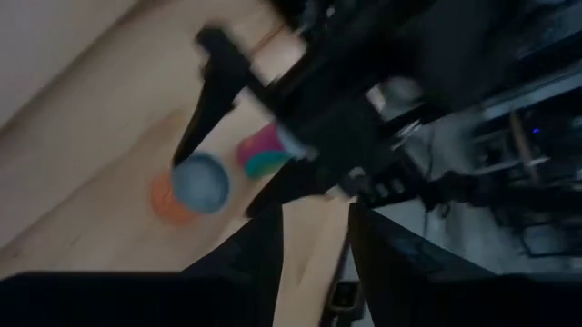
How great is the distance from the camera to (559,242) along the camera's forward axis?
13.330 ft

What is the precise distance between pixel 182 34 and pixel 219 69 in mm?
273

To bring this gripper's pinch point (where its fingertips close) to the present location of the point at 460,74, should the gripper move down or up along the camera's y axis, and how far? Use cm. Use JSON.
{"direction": "up", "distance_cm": 6.8}

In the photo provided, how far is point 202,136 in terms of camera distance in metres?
0.219

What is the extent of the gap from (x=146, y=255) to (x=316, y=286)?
250 mm

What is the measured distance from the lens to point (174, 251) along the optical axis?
306mm

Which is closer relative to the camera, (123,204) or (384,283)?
(384,283)

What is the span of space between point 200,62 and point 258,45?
14.5 centimetres

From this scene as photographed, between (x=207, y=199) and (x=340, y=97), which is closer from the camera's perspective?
(x=340, y=97)

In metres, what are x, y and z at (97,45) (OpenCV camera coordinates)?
(-0.211, -0.130, 0.315)

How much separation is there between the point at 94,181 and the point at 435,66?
0.964ft

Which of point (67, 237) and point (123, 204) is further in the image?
point (123, 204)

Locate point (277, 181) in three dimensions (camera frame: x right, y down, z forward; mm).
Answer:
(-14, 14, 274)

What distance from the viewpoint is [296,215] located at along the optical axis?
0.453 metres

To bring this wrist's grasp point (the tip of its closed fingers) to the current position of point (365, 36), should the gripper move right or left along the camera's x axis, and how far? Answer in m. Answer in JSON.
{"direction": "right", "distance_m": 0.035}

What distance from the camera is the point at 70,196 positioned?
256mm

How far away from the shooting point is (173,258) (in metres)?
0.303

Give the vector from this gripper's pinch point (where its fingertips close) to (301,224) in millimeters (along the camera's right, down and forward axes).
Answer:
(3, 71, 345)

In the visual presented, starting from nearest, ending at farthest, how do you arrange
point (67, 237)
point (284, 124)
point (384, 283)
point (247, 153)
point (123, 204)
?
point (384, 283), point (284, 124), point (67, 237), point (123, 204), point (247, 153)

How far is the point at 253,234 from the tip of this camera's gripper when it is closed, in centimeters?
3.9

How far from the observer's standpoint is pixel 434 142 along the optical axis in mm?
3844

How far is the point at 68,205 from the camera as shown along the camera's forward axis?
0.253 meters

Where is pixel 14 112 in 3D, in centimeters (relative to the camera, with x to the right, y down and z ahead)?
(-20.2, -3.9, 21.1)

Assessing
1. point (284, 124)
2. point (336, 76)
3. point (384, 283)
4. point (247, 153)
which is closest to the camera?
point (384, 283)

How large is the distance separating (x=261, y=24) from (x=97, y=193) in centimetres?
41.8

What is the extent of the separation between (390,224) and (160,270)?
10.78 inches

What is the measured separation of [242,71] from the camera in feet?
0.622
